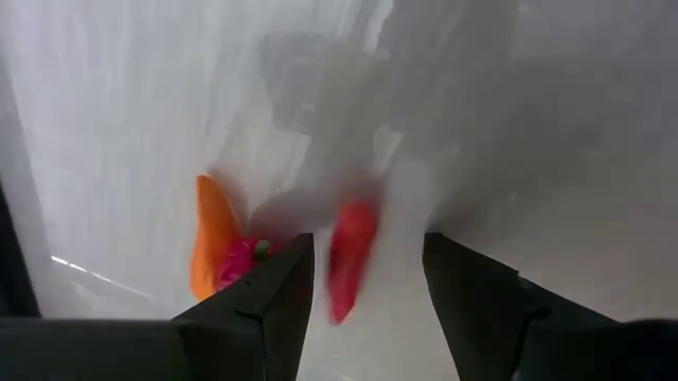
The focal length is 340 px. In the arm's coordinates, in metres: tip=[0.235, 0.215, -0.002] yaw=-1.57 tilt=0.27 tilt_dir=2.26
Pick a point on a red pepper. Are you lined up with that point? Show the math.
Red pepper: at (350, 257)
Going straight down, the gripper lands at: (373, 253)
Gap right in the image ≈ -0.007 m
Gap up in the image ≈ -0.001 m
Image right, in the arm's axes = (cos(yaw), sin(yaw)) = (cos(-1.57), sin(-1.57)) = (0.001, -1.000)
Image up, in the arm's axes = (-sin(yaw), cos(yaw)) = (1.000, 0.001)
Move = gap right × image right + gap up × image up = -0.007 × (0.001, -1.000) + (-0.001) × (1.000, 0.001) = (-0.001, 0.007) m
Target = tip + move = (0.235, 0.215) + (-0.001, 0.007) = (0.234, 0.222) m
Length of the move = √((-0.001)² + 0.007²) = 0.007 m
Lined up (within 0.02 m)? 0.007 < 0.02, so yes
